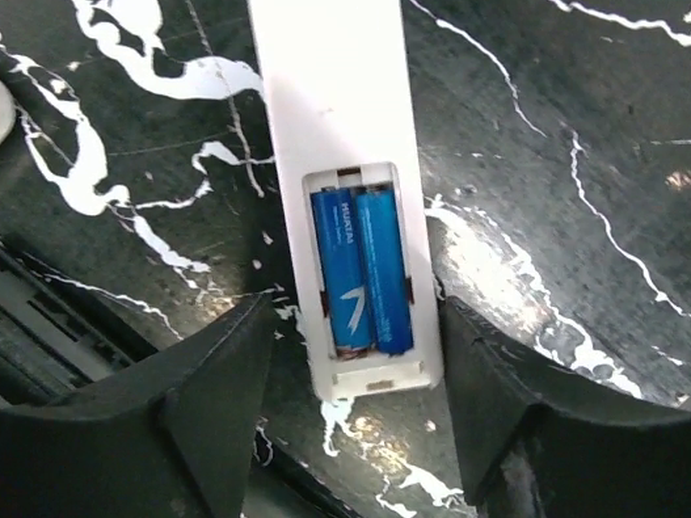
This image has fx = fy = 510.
[request] Quick one: the point at [365, 24] nearer the lens than the point at [172, 186]? (yes/no)
[reply] Yes.
[request] Could you figure out which of the point at [615, 340] and the white remote at [328, 81] is farther away? Use a full sentence.
[reply] Of the two, the point at [615, 340] and the white remote at [328, 81], the farther is the point at [615, 340].
[request] What's the camera's distance to the point at [30, 53]? Tell me briefly.
[reply] The point at [30, 53] sits 14.0 centimetres from the camera.
